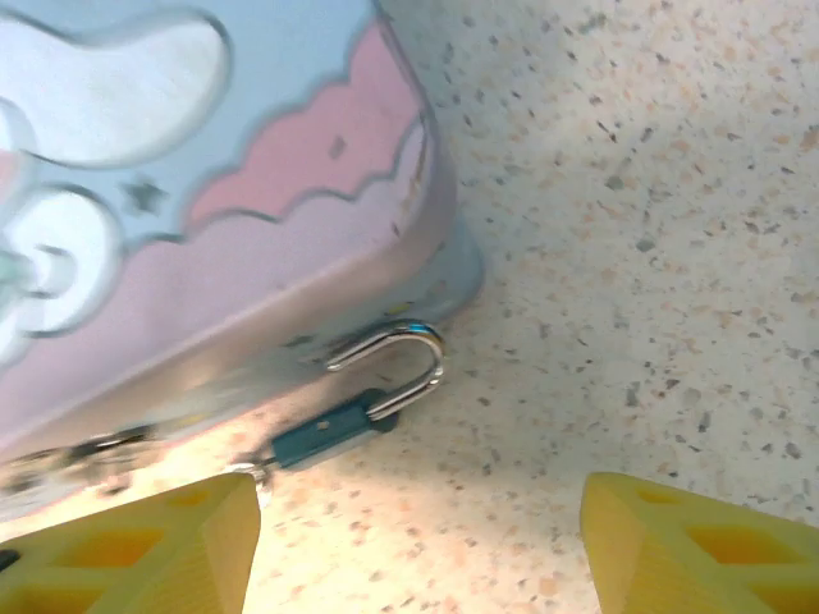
- Where is the cartoon-printed tin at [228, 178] relative to my fingertips, in my own frame? Round it. Tell me briefly.
- 2cm left, 6cm up and 0cm back in the hand's frame.
